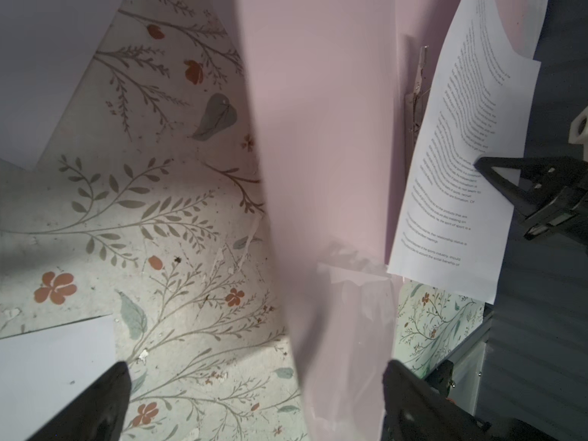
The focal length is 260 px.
Relative to my fingertips, how far to the side is the sheet at (x=447, y=253)? In cm, please. Answer: I'd say 22.5 centimetres right.
The sheet at (x=447, y=253): how far in front of the fingers, along the direction the hand points? In cm, please. Answer: 19.0 centimetres or so.
